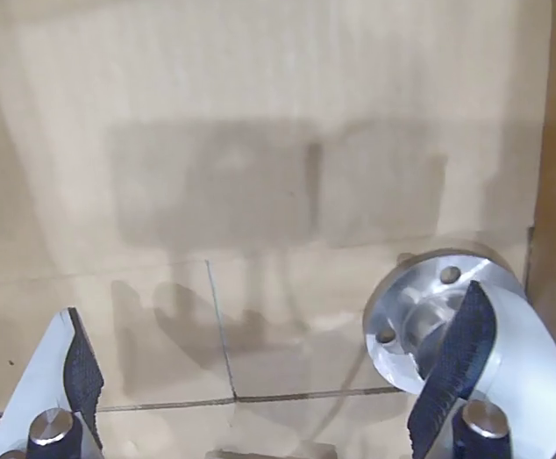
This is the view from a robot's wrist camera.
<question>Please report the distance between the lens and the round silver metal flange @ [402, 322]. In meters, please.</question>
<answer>0.153 m</answer>
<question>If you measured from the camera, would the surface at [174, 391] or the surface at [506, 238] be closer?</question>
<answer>the surface at [506, 238]</answer>
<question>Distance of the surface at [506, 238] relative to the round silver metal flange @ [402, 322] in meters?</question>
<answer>0.046 m</answer>
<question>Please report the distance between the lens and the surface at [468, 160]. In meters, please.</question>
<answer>0.137 m</answer>
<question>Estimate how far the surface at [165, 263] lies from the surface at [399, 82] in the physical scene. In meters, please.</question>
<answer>0.098 m</answer>
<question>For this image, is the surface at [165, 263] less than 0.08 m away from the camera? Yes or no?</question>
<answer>no</answer>
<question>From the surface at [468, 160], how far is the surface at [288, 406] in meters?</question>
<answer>0.117 m</answer>
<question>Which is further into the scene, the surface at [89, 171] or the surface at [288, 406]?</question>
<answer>the surface at [288, 406]</answer>
